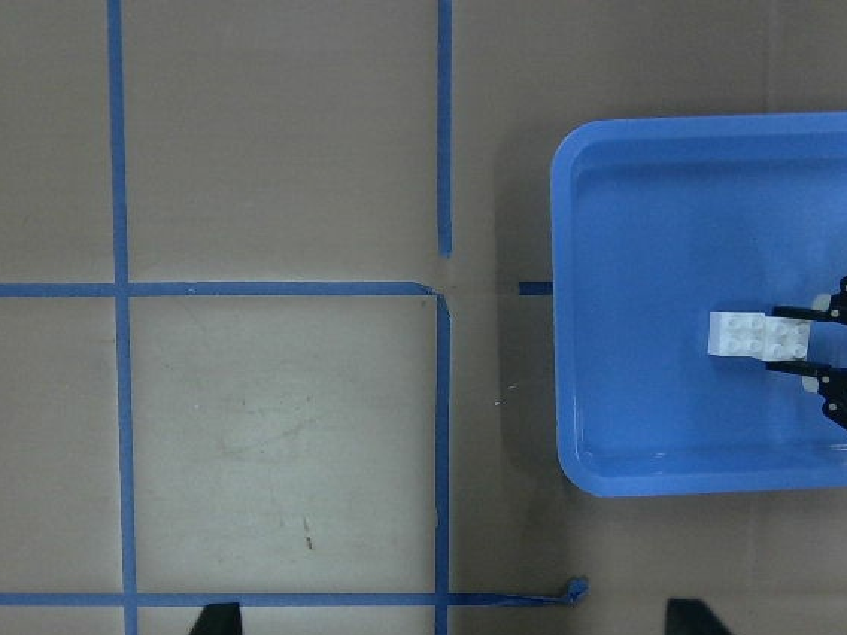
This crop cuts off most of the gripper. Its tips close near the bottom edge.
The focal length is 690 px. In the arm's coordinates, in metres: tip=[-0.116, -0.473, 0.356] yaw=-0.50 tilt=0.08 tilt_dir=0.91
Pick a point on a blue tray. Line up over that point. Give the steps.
Blue tray: at (686, 219)
Spot straight below the gripper: (418, 420)
Gap right in the picture ≈ 0.203 m
Gap up in the picture ≈ 0.145 m
Picture right, in the arm's axes = (cos(yaw), sin(yaw)) = (cos(-0.50), sin(-0.50)) = (0.878, -0.479)
Picture up, in the arm's axes = (-sin(yaw), cos(yaw)) = (0.479, 0.878)
Move = gap right × picture right + gap up × picture up = 0.203 × (0.878, -0.479) + 0.145 × (0.479, 0.878) = (0.248, 0.030) m
Target = tip + move = (-0.116, -0.473) + (0.248, 0.030) = (0.132, -0.443) m
Length of the move = √(0.248² + 0.030²) = 0.250 m
Lined up before the move (within 0.02 m)? 0.250 ≥ 0.02, so no
